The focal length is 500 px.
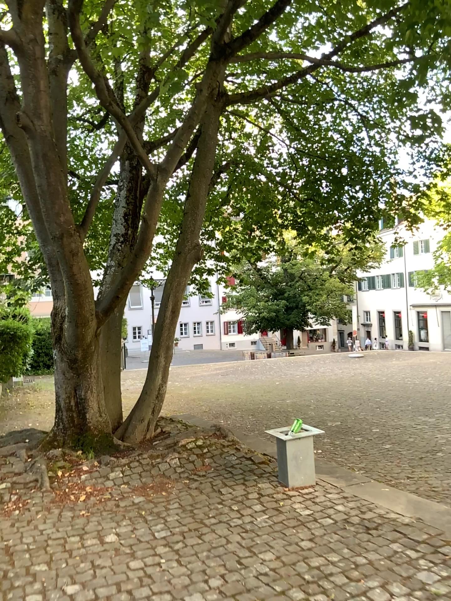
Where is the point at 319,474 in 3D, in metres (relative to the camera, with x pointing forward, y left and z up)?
(4.16, -0.79, -1.50)

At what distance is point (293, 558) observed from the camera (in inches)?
106

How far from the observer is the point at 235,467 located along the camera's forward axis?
4242 mm

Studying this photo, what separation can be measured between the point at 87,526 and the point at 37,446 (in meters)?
1.82

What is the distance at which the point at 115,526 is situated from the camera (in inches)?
127

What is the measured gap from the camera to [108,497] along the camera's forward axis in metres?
3.72

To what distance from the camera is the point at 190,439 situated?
16.3 feet

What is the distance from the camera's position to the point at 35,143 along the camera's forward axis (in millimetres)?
3945

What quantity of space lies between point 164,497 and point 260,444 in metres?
1.42

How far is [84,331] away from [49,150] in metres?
1.71

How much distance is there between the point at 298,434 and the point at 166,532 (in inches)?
52.7

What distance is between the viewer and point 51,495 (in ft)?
12.3

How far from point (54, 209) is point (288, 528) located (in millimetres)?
2869

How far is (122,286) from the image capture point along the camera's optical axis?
14.7 feet

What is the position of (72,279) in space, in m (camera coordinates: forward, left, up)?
(4.44, 1.34, 0.13)

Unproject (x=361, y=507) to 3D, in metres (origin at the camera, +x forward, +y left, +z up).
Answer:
(3.36, -0.92, -1.43)

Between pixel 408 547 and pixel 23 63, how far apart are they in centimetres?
409

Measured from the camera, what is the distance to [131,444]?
485 centimetres
